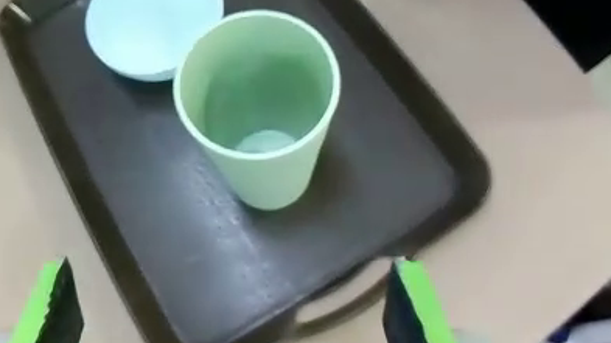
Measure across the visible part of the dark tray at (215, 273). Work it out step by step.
Real span: about 28.8 cm
Edge pixels: (88, 227), (366, 12)
Span in the image = sqrt((366 - 88)^2 + (227 - 12)^2) = 351 px
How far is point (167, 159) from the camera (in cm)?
45.6
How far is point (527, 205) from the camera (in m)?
0.407
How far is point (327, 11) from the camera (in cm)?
49.3
